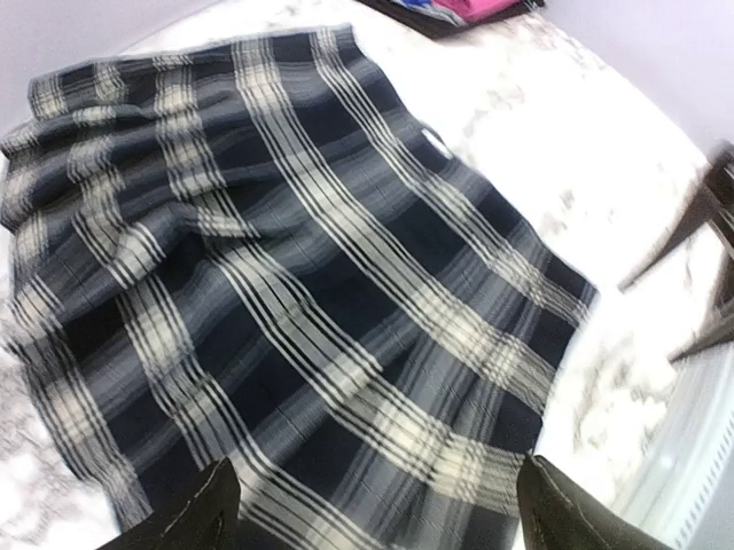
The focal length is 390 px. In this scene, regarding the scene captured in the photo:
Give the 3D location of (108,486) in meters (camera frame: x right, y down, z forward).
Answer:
(-0.185, 0.142, 0.200)

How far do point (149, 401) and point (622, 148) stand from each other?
53.8 cm

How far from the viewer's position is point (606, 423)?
0.266 m

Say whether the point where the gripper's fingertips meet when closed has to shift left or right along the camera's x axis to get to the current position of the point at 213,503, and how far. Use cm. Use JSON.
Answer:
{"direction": "left", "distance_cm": 4.0}

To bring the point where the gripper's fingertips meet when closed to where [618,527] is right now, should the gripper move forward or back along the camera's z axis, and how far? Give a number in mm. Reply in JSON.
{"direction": "back", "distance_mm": 40}

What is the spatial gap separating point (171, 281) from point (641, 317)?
0.397 meters

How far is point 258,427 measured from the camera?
0.697 ft

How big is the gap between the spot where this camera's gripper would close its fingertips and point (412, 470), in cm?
13.0

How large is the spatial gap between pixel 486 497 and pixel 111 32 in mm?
613

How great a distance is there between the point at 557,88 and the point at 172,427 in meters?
0.530

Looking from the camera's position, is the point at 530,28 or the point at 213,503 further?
the point at 530,28

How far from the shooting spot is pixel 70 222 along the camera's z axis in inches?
9.39

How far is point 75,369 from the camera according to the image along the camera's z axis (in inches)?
8.02

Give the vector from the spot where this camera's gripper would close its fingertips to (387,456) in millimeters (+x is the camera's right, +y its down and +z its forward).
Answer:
(6, 48, 116)

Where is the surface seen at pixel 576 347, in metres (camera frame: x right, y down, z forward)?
(0.167, 0.054, 0.287)

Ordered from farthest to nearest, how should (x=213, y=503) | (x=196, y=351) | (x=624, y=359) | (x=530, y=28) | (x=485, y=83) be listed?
(x=530, y=28)
(x=485, y=83)
(x=624, y=359)
(x=196, y=351)
(x=213, y=503)

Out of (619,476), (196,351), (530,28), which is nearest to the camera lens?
(196,351)

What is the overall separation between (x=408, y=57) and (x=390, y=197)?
8.24 inches

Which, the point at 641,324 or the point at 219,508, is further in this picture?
the point at 641,324

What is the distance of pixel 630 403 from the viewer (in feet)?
0.901

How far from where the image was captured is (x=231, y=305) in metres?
0.237

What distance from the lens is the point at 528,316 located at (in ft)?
0.910

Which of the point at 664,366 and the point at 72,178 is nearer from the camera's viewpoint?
the point at 72,178

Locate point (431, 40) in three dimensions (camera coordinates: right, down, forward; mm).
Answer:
(70, -297, 408)

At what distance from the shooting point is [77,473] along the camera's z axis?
20.1cm

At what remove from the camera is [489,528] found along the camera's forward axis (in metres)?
0.197

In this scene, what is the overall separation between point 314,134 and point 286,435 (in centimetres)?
24.1
